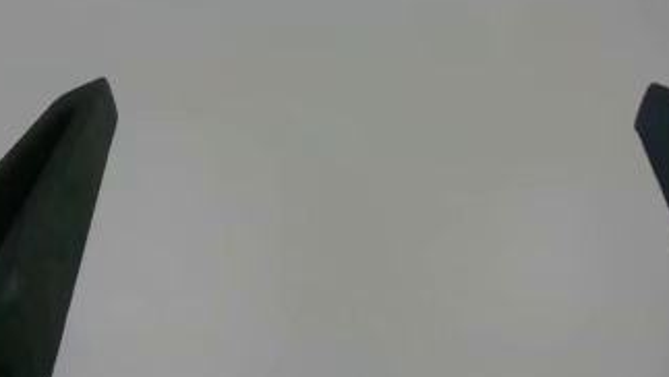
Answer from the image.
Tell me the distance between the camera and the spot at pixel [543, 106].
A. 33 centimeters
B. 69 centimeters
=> A. 33 centimeters
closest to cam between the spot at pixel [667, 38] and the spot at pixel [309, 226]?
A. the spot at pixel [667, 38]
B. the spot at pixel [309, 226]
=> B. the spot at pixel [309, 226]
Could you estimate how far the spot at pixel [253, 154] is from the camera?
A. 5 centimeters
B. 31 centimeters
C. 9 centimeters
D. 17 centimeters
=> B. 31 centimeters
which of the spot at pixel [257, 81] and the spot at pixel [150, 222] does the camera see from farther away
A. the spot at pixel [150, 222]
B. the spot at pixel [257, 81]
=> B. the spot at pixel [257, 81]
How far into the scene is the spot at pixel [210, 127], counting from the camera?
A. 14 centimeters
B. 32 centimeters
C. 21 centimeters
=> B. 32 centimeters
